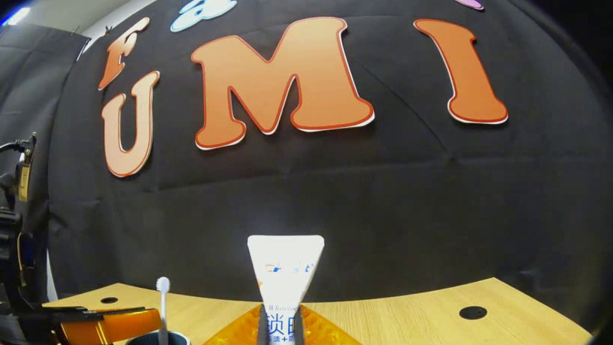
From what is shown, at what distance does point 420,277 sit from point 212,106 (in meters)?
0.623

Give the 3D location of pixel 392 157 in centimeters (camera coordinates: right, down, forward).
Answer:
(16.2, -3.6, 44.0)

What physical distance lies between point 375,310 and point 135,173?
2.382 ft

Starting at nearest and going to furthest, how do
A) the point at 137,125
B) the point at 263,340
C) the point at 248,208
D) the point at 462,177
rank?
the point at 263,340 → the point at 462,177 → the point at 248,208 → the point at 137,125

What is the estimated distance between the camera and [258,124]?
48.2 cm

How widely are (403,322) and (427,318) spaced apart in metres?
0.049

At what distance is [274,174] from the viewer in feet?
1.589

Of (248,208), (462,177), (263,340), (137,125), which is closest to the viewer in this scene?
(263,340)

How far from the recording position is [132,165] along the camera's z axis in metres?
0.569

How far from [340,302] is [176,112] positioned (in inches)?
25.33

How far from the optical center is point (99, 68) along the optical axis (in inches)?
25.47

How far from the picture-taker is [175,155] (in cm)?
53.2

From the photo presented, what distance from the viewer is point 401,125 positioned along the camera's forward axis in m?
0.434

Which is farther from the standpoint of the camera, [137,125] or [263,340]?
[137,125]

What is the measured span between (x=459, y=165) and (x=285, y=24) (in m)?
0.507

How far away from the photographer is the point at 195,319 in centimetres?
39.6

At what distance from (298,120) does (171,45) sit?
0.499m

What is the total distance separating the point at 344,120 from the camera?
0.448m

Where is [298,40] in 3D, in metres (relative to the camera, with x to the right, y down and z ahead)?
(-0.006, -0.332, 0.460)

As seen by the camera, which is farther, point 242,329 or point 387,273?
point 387,273

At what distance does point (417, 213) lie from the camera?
0.435m

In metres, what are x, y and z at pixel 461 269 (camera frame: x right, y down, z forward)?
(0.355, 0.222, 0.419)

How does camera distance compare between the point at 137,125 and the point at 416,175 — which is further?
the point at 137,125
